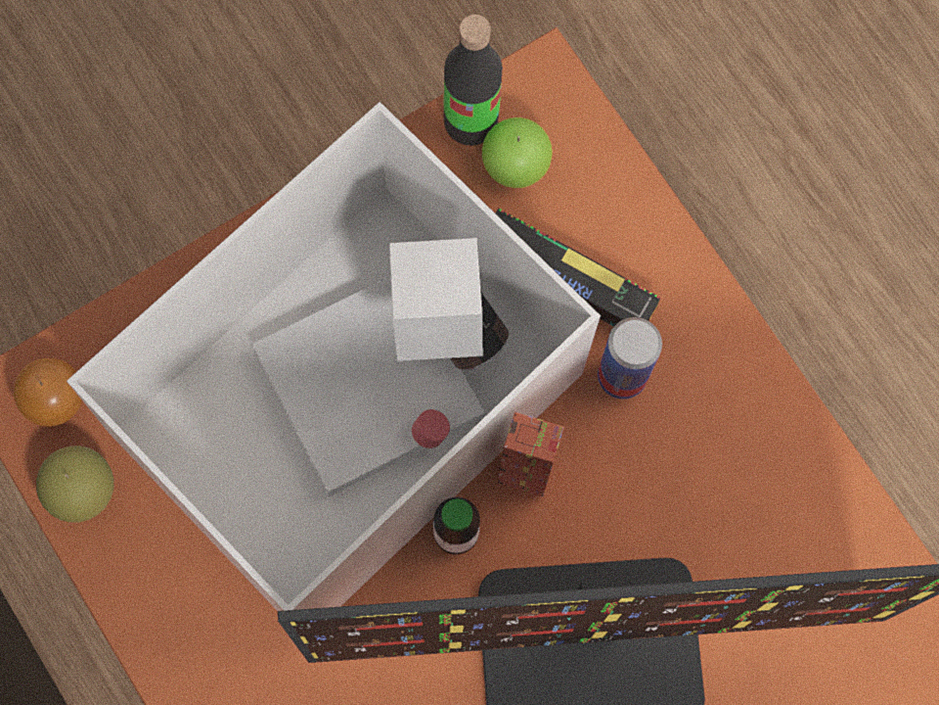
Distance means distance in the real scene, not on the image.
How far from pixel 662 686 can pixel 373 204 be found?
0.595m

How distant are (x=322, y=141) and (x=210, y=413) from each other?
2.796 ft

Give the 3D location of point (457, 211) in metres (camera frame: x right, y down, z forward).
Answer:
(-0.012, -0.140, 1.796)

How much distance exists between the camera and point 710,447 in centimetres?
188.7

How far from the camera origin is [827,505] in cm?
187.3

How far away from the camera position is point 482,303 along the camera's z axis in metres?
1.823

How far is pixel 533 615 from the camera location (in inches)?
58.44

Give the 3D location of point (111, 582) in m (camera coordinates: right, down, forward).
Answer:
(-0.365, 0.234, 1.840)

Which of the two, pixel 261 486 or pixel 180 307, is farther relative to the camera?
pixel 261 486

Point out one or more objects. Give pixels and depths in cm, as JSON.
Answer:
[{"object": "cylinder", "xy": [430, 428], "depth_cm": 182.9}]

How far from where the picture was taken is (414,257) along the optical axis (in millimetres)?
1698

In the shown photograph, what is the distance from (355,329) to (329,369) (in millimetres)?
51

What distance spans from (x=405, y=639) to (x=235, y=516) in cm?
33.4

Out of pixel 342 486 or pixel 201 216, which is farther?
pixel 201 216

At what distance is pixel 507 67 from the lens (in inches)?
78.58

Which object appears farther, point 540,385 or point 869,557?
point 869,557

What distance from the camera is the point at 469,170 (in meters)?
1.963

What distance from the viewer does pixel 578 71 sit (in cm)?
199.6
